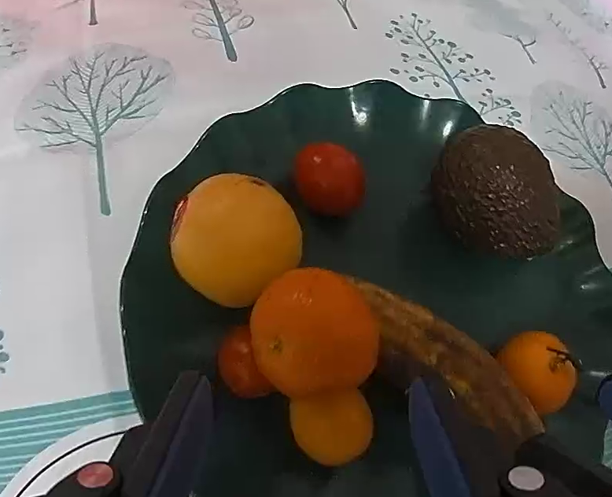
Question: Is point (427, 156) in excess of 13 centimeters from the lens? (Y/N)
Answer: Y

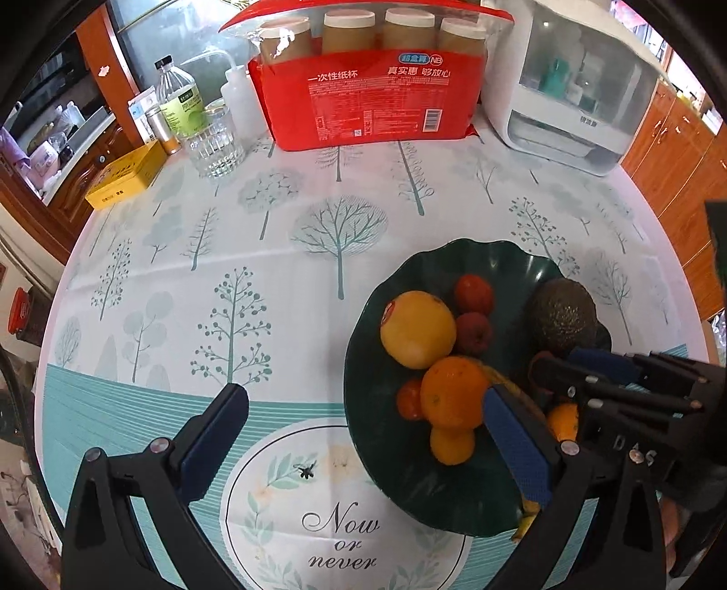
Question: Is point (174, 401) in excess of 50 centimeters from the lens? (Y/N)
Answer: N

